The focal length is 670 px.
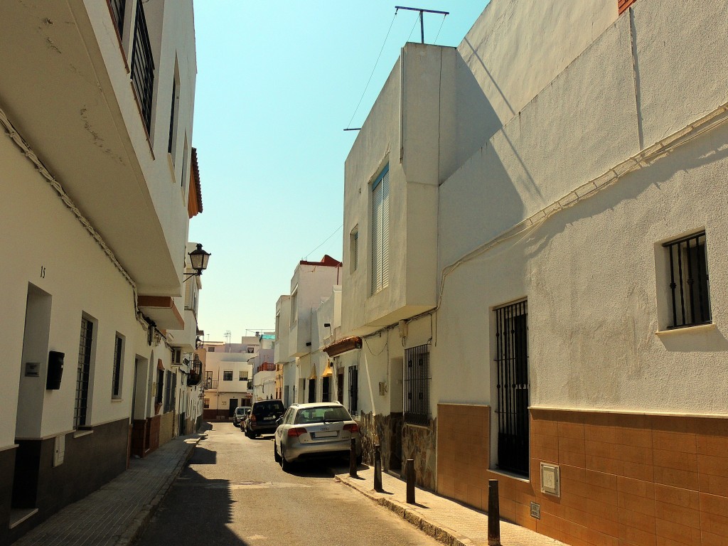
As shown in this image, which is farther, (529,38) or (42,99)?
(529,38)

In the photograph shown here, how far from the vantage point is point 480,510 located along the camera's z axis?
9.35m

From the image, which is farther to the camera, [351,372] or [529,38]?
[351,372]

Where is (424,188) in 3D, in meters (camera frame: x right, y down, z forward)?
(1.08, -1.49, 11.81)

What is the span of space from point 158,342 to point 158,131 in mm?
12763

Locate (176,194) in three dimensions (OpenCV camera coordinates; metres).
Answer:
(-3.21, -1.35, 11.41)

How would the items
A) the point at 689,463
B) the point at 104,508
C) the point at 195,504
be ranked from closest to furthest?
the point at 689,463 < the point at 104,508 < the point at 195,504

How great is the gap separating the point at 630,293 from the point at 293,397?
2952 cm

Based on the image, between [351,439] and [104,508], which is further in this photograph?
[351,439]

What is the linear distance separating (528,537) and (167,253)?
23.2ft

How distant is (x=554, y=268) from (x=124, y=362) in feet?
31.5

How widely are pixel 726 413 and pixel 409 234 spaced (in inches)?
281

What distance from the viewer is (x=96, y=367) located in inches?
420

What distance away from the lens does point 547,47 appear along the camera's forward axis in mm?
10375

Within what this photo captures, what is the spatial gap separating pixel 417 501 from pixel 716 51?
7.42m

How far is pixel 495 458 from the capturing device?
910 centimetres

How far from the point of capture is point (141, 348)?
16688 mm

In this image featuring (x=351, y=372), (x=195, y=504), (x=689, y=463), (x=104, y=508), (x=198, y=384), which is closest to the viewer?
(x=689, y=463)

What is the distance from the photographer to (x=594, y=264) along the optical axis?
22.5ft

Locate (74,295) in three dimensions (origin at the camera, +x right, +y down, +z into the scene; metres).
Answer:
(-3.86, 0.30, 8.86)

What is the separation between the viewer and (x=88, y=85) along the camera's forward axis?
520 centimetres

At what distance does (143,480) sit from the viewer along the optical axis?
12.6m

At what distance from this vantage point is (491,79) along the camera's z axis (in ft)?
38.5
